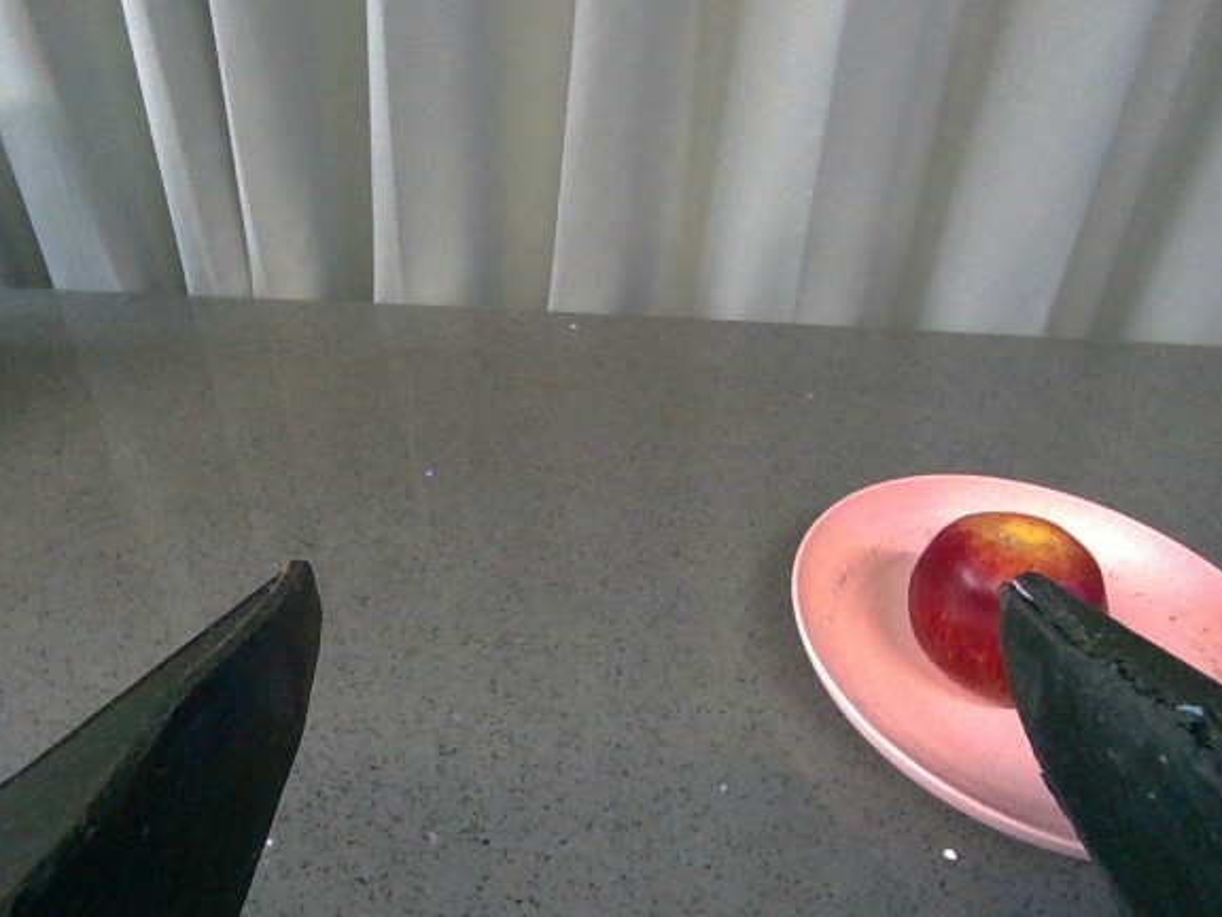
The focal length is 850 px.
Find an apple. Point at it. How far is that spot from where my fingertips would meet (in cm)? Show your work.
Where the fingertips would meet: pixel (648, 598), depth ~ 10.2 cm
Apple: pixel (983, 550), depth ~ 36.3 cm
Ahead = object depth - fingertip depth = 36.3 - 10.2 = 26.1 cm
Right of the fingertips ~ 16.7 cm
Down from the fingertips ~ 3.5 cm
Straight-line distance = sqrt(ahead**2 + right**2 + down**2) = sqrt(26.1**2 + 16.7**2 + 3.5**2) = 31.2 cm
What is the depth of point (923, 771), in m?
0.32
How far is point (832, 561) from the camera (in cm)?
44.3
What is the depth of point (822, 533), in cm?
44.7
